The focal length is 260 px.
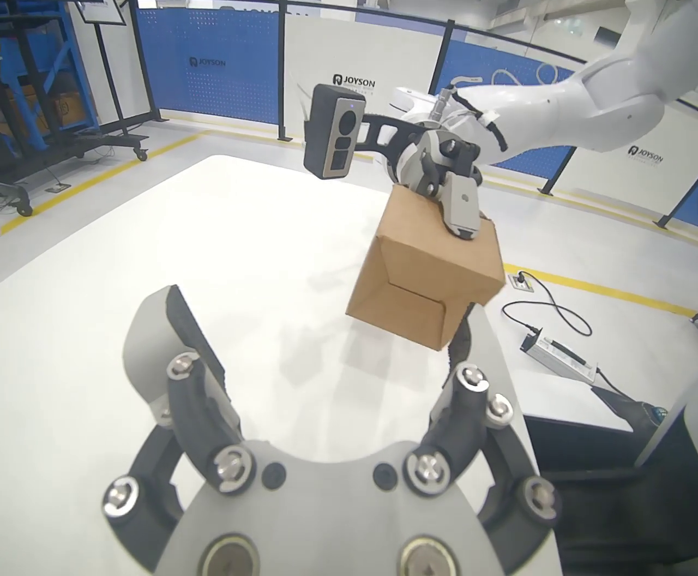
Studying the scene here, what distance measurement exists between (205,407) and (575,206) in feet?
11.94

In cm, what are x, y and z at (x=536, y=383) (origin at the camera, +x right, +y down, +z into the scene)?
(47.5, 21.1, 58.9)

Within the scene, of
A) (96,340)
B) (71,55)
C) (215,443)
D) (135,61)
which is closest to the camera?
(215,443)

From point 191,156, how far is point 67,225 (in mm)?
1212

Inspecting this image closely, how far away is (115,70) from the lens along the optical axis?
224.9 centimetres

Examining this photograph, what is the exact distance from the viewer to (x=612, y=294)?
4.895 feet

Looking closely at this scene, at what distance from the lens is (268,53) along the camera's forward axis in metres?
2.33

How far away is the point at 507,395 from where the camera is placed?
8.3 cm

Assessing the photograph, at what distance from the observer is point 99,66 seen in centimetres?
205.8

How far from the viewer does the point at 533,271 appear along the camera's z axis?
1.57 meters

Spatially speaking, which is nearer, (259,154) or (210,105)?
(259,154)

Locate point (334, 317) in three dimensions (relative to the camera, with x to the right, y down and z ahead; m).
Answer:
(0.001, 0.029, 0.313)

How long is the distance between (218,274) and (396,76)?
2.85m

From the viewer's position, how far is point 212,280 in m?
0.33

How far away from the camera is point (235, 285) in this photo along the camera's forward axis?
0.33 meters

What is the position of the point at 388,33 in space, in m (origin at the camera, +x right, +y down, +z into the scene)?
(0.470, -2.218, 2.093)

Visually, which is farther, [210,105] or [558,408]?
[210,105]

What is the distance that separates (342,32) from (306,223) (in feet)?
8.99

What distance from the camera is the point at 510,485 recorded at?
6.7 cm

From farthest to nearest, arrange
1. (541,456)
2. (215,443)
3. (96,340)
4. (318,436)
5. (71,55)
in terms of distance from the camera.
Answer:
(71,55) > (541,456) > (96,340) > (318,436) > (215,443)

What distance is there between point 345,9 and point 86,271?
3.18 metres

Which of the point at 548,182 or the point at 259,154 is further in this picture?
the point at 548,182

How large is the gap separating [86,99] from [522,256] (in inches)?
145.18
